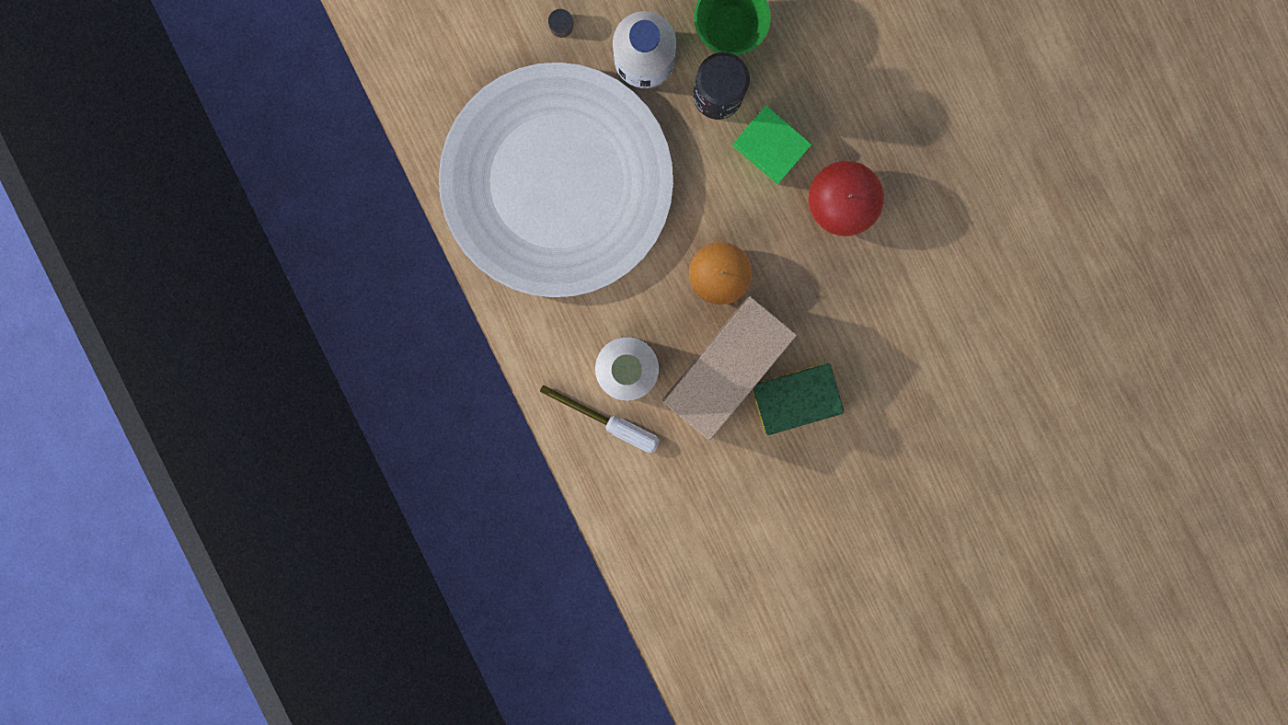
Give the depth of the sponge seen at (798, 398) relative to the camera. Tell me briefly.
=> Maybe 6.5ft.
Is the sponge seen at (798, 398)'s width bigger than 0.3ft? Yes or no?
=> No
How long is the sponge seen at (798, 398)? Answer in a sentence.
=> I make the sponge seen at (798, 398) about 0.3ft.
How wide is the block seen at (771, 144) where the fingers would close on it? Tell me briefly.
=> 0.2ft wide.
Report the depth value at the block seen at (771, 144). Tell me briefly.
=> Maybe 6.5ft.
